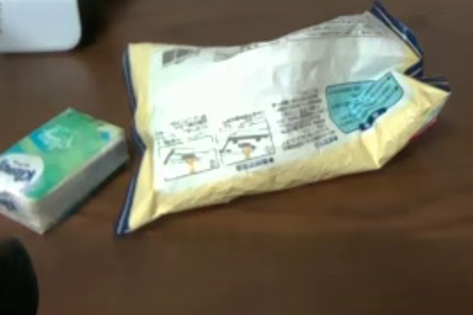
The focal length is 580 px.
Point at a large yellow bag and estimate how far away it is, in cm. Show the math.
Location: (285, 113)
Endpoints: (134, 137), (421, 63)
Apparent span = √((421 - 134)² + (137 - 63)²) = 296 px
Actual span ≈ 18.0 cm
Depth = focal length × actual span / apparent span = 580 × 18.0 / 296 = 35.3 cm
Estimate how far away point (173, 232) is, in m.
0.317
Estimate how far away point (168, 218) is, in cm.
32.6
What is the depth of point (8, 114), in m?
0.413
